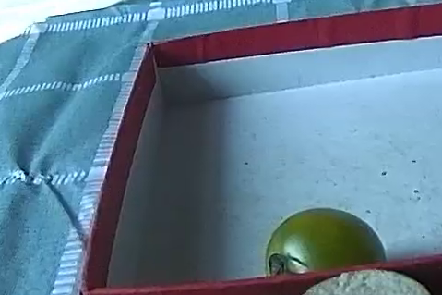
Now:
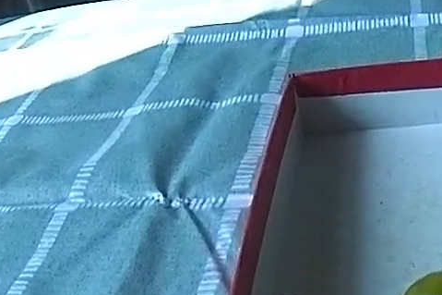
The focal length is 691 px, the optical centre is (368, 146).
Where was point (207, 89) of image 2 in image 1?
[68, 73]
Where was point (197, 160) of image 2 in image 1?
[59, 138]
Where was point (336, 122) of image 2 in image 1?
[198, 92]
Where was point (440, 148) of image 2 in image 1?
[305, 108]
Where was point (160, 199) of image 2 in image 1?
[21, 177]
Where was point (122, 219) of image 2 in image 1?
out of view
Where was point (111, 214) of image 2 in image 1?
out of view
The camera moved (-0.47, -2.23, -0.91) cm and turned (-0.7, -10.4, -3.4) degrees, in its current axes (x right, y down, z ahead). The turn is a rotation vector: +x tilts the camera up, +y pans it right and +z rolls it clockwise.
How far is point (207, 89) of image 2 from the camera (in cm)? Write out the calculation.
Match in image 1: (68, 73)
Lens distortion: too large to triangulate
Depth by eye ≈ 41.4 cm
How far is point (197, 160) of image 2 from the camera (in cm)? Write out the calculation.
Match in image 1: (59, 138)
Lens distortion: too large to triangulate
Depth by eye ≈ 34.2 cm
